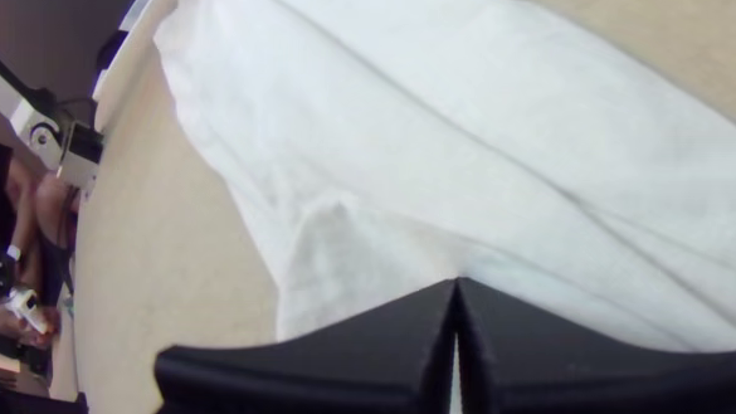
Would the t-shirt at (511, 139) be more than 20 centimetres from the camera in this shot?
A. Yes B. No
B. No
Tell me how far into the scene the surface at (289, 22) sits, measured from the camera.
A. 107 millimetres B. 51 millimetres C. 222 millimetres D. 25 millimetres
C. 222 millimetres
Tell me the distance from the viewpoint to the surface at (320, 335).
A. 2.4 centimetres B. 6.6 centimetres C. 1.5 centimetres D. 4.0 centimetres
B. 6.6 centimetres
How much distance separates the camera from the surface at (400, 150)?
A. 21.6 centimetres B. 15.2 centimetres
B. 15.2 centimetres
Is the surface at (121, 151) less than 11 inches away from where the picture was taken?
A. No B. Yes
A. No
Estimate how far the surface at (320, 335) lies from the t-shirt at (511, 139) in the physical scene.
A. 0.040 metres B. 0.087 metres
B. 0.087 metres
